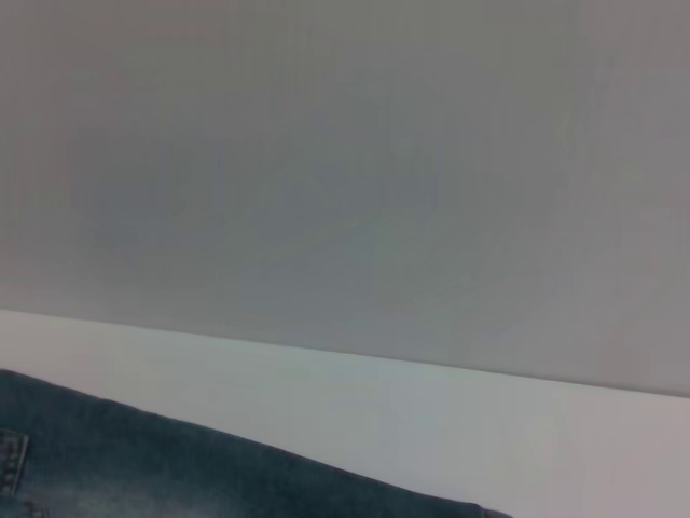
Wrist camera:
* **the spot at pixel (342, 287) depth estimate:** 42.4 cm
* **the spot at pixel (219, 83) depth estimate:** 35.7 cm
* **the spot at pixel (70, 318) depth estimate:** 46.9 cm
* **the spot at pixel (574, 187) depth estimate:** 36.3 cm
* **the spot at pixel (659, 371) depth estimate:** 42.6 cm
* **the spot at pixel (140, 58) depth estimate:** 35.4 cm
